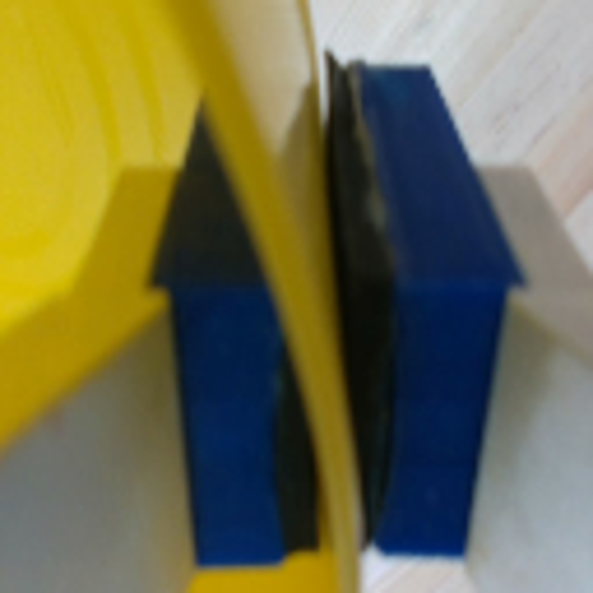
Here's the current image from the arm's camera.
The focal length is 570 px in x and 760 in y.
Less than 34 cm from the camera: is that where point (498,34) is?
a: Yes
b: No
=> a
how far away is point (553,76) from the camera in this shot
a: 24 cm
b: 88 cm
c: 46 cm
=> a
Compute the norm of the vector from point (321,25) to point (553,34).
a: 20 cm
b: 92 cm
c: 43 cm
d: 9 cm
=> d
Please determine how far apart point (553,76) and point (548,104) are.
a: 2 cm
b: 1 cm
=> b
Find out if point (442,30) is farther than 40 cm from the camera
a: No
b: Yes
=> a
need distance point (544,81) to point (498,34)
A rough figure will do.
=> 3 cm.
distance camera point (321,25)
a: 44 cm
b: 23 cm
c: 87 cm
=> b
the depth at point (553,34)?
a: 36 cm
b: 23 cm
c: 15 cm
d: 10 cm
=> b
